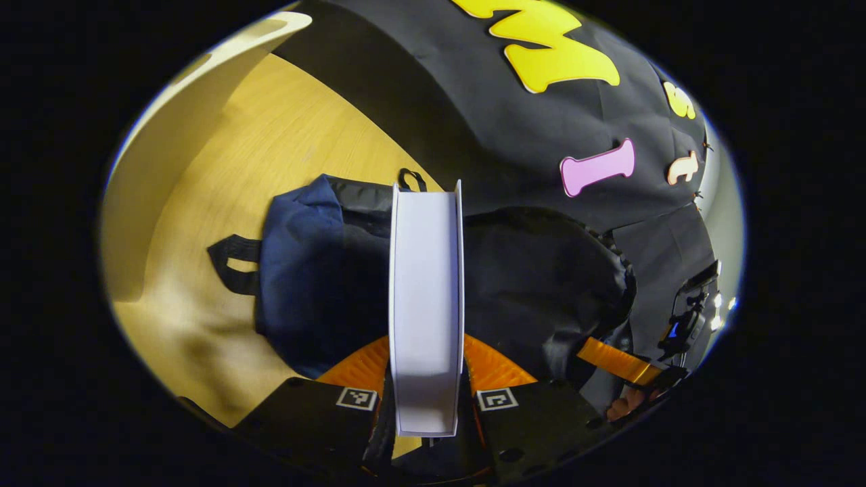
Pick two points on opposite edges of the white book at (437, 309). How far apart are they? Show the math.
True size ≈ 3.6 cm
Opposite edges: (389, 309), (464, 309)
Apparent size = 464 − 389 = 75 px
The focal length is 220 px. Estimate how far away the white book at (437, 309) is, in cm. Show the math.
Depth = focal length × true size / apparent size = 220 × 3.6 / 75 = 10.6 cm
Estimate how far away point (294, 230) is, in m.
0.190
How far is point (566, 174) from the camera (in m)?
0.464
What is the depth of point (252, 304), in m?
0.156
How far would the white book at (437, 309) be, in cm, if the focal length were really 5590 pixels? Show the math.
Depth = focal length × true size / apparent size = 5590 × 3.6 / 75 = 268.3 cm
